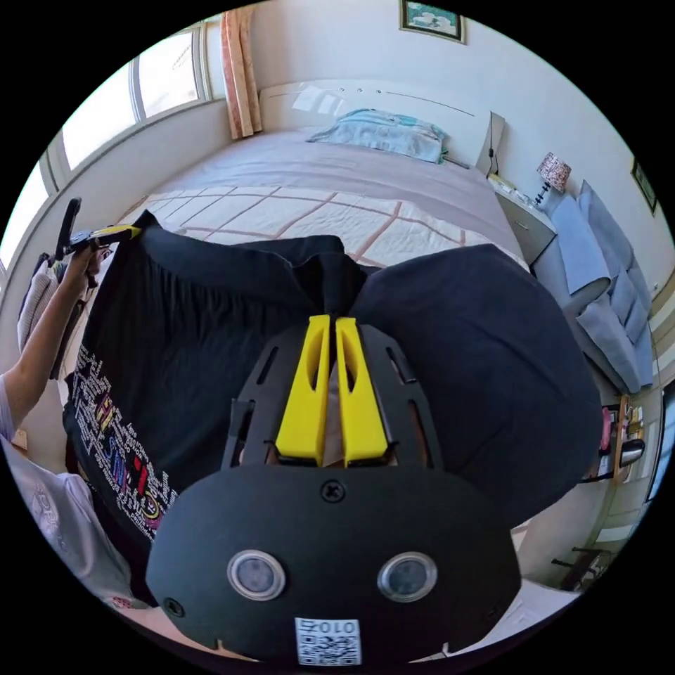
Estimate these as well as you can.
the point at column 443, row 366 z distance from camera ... 6.8 inches.
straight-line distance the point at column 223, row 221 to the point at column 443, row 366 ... 23.8 inches.
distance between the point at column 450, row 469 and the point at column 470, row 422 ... 1.8 inches.
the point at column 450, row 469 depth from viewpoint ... 5.3 inches.
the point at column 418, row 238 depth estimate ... 14.9 inches.
